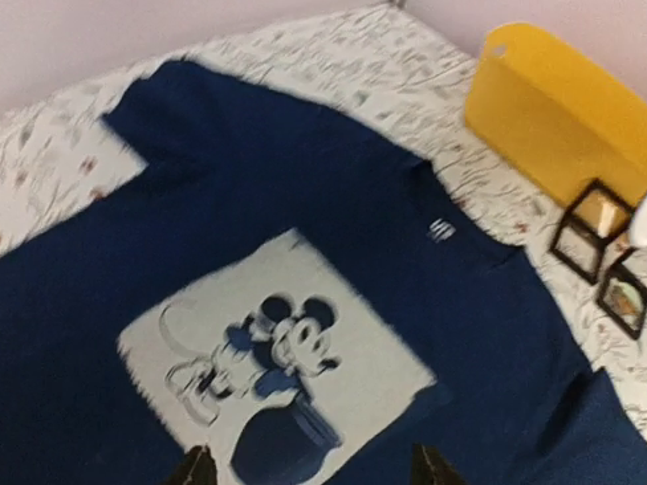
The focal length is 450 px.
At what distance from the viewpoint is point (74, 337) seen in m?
0.296

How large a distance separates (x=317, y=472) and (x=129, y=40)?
1.690 ft

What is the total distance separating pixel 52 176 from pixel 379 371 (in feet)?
1.131

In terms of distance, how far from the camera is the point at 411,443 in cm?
30.6

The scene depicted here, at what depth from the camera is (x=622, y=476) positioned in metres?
0.310

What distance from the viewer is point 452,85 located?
2.010 feet

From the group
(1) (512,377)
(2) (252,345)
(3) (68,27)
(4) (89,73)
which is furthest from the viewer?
(4) (89,73)

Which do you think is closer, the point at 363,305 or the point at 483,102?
the point at 363,305

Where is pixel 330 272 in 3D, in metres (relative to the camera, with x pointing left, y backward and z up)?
(-0.006, -0.379, -0.025)

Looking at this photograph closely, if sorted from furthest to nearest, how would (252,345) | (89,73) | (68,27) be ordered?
(89,73)
(68,27)
(252,345)

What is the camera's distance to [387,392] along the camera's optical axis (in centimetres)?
32.5

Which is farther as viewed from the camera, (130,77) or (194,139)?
(130,77)

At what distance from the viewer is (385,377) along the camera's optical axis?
333mm

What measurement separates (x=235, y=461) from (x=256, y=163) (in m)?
0.275

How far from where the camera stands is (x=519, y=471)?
0.302 metres

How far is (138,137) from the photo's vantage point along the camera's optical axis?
422 millimetres

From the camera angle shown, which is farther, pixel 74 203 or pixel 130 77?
pixel 130 77

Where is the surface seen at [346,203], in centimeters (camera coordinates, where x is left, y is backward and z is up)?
(-2.2, -42.6, 3.7)

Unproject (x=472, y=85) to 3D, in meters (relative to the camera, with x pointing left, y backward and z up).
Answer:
(-0.184, -0.513, 0.192)

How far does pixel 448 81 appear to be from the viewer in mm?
616

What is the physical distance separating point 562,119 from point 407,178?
18.8 cm

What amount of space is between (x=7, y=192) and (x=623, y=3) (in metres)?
0.818

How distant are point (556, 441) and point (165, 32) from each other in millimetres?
627
